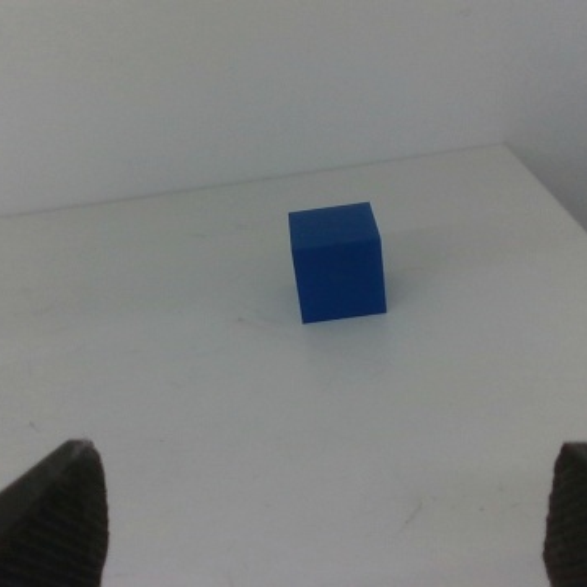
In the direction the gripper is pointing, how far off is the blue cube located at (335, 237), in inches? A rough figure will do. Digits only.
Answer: 12
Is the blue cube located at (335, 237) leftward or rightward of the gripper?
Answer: right
